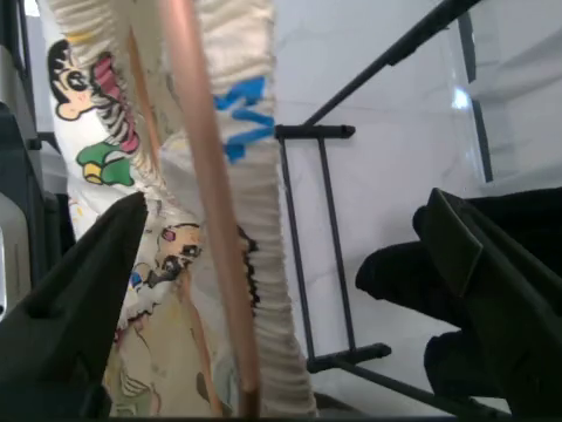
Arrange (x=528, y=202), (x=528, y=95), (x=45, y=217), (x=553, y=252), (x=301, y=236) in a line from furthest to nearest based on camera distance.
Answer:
(x=528, y=95) → (x=301, y=236) → (x=528, y=202) → (x=553, y=252) → (x=45, y=217)

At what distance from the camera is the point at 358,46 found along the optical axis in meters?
1.387

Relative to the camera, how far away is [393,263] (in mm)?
765

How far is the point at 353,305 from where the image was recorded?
3.990 feet

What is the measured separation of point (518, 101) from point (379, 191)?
628mm

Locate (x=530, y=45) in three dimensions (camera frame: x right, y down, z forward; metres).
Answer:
(0.856, -0.570, 1.335)

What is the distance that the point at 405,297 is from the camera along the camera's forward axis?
71.5 centimetres

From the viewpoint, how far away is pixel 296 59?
127.8 cm

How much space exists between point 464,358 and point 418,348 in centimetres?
87.2

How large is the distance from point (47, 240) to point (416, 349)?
3.985 ft

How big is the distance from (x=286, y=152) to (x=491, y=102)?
85.9 centimetres

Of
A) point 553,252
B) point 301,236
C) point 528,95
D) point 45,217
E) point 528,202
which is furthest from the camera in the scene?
point 528,95

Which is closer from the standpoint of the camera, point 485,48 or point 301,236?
point 301,236

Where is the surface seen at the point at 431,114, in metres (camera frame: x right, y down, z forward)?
(0.567, -0.367, 1.466)

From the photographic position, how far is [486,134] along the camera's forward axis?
4.933 ft

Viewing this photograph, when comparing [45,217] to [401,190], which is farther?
[401,190]

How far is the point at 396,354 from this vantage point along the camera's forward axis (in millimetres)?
1237

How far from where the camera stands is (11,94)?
29.3cm

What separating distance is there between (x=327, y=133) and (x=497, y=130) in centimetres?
70.9

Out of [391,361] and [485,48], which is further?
[485,48]

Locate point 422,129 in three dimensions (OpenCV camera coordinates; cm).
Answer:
(52.2, -30.3, 143.8)

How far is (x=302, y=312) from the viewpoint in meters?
1.151

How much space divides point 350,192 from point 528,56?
77.8cm
